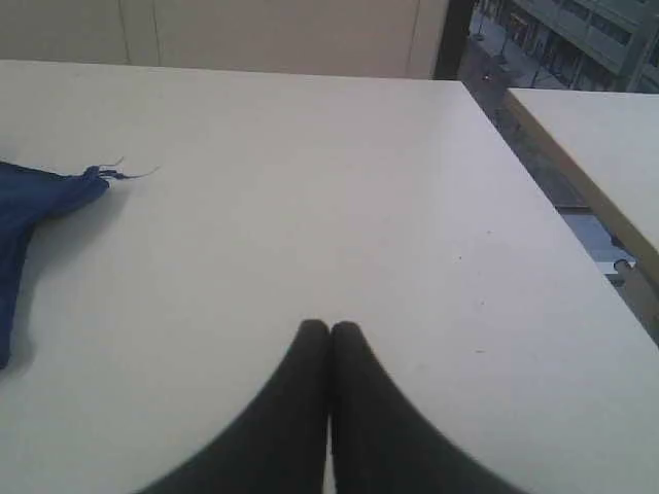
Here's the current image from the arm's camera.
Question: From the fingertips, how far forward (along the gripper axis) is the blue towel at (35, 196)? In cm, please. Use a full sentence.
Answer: Along the gripper's pointing direction, the blue towel lies ahead of the fingertips by 27.7 cm.

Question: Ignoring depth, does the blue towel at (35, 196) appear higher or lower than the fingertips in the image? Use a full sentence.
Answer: The blue towel at (35, 196) is higher in the image.

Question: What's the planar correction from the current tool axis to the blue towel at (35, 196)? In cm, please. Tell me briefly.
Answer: Shift 22.1 cm left and 4.4 cm down.

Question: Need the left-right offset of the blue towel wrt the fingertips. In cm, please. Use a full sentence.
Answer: Centering the tool tip on the blue towel calls for a sideways translation of 22.1 cm left.

